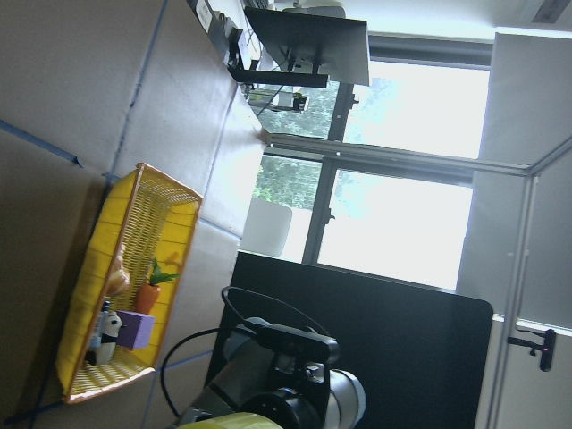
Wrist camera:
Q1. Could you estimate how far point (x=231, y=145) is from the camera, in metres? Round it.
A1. 1.15 m

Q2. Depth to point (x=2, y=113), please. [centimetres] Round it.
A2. 49 cm

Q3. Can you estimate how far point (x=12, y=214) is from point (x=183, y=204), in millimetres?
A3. 403 mm

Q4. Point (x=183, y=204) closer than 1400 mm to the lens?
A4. Yes

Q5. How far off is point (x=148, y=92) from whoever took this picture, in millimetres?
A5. 753 mm

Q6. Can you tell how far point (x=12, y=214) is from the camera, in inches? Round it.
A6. 20 in

